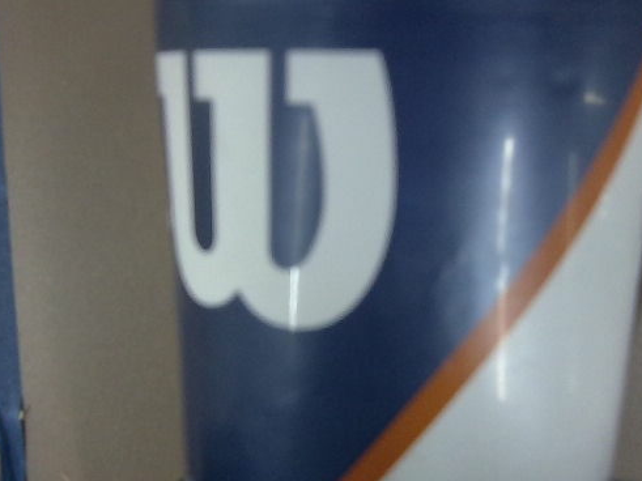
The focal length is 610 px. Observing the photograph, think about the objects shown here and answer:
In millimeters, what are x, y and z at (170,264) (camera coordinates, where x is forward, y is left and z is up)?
(148, 37, -6)

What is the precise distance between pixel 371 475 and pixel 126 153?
0.097 meters

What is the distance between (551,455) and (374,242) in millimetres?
39

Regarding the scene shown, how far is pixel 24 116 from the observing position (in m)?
0.140

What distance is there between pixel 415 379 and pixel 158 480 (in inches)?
4.64

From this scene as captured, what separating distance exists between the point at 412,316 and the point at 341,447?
0.062 ft

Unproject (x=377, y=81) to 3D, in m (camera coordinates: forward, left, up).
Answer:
(0.070, -0.007, 0.018)

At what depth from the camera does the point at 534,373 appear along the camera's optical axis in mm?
78

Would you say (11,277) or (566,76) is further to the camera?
(11,277)

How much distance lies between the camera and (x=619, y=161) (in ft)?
0.271

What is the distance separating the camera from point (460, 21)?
6.8 centimetres

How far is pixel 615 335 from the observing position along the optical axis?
9.1cm

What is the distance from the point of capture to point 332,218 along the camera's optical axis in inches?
2.88

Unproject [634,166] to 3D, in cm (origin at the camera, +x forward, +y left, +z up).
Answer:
(8.6, -4.5, 1.0)

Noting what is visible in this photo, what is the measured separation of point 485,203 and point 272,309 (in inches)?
1.16

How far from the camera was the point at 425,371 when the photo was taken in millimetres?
74

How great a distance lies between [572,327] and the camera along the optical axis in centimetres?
8.1

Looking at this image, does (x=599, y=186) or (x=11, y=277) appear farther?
(x=11, y=277)

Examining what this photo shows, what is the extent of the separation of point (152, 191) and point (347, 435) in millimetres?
88

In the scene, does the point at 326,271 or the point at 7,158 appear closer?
the point at 326,271

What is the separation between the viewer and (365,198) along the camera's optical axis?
0.072 meters
